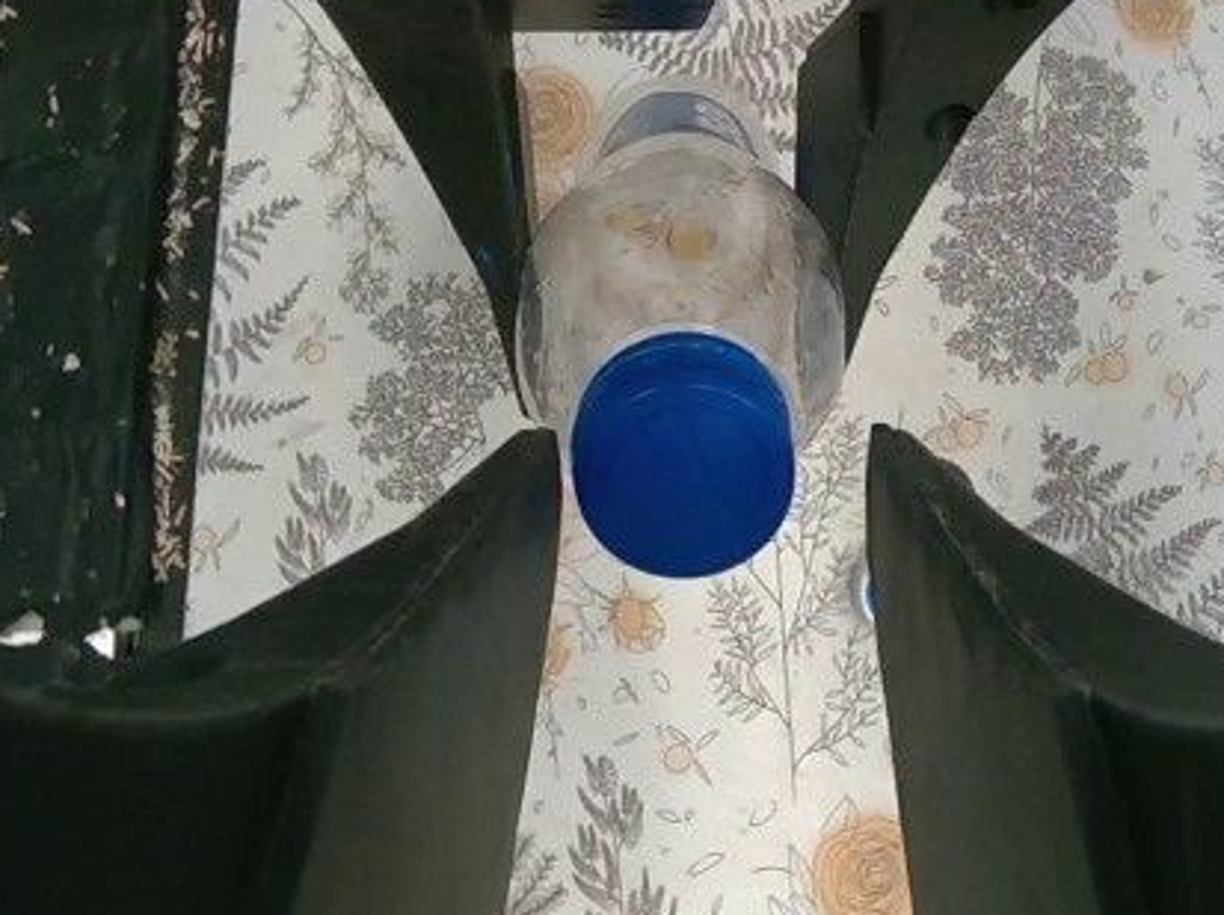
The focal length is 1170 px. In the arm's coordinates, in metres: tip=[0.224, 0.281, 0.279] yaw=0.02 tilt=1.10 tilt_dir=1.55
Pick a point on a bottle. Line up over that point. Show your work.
Bottle: pixel (680, 300)
Where the gripper would land: (713, 456)
Gap right in the image ≈ -0.003 m
Gap up in the image ≈ 0.026 m
Image right, in the arm's axes = (cos(yaw), sin(yaw)) = (cos(0.02), sin(0.02)) = (1.000, 0.020)
Image up, in the arm's axes = (-sin(yaw), cos(yaw)) = (-0.020, 1.000)
Move = gap right × image right + gap up × image up = -0.003 × (1.000, 0.020) + 0.026 × (-0.020, 1.000) = (-0.004, 0.026) m
Goal = tip + move = (0.224, 0.281) + (-0.004, 0.026) = (0.220, 0.307) m
Distance to move = √((-0.004)² + 0.026²) = 0.026 m
Lined up to begin with (within 0.02 m)? 0.026 ≥ 0.02, so no
